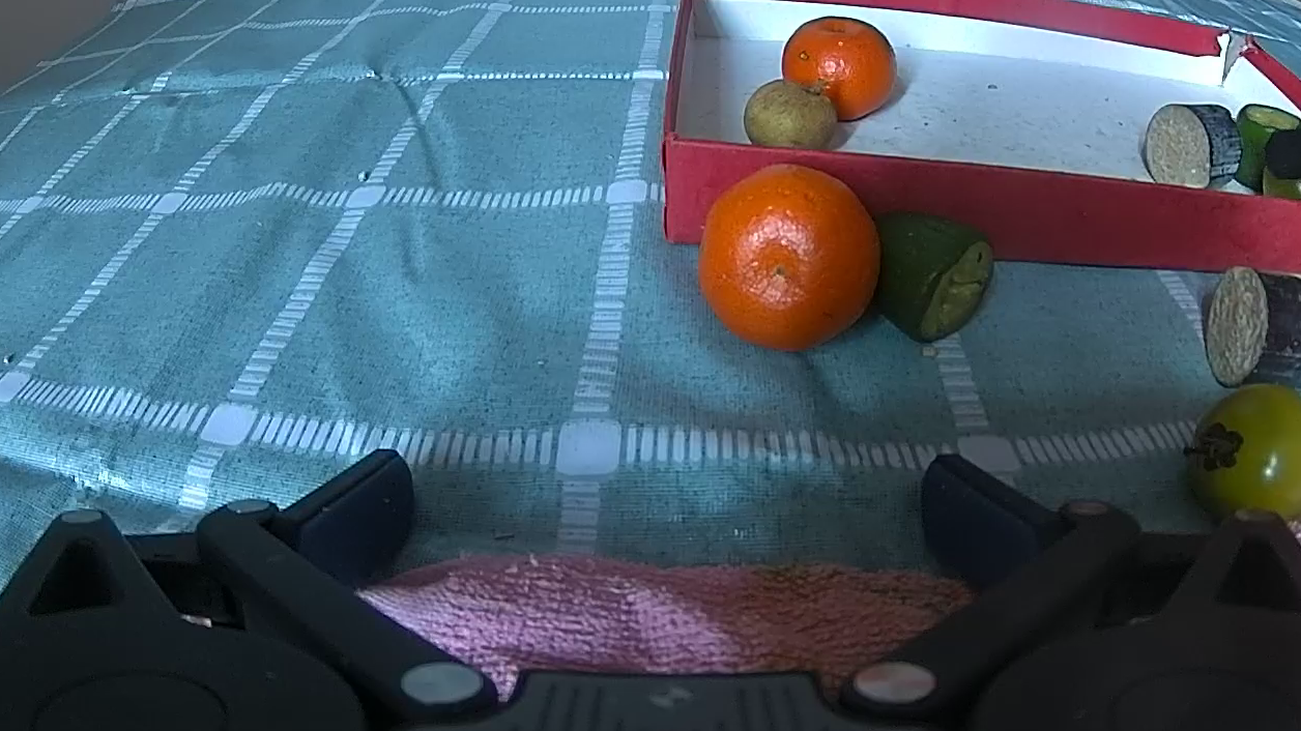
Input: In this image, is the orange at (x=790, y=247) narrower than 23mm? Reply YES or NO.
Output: NO
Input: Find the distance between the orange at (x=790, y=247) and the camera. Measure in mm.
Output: 170mm
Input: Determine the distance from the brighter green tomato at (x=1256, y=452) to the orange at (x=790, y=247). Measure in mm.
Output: 115mm
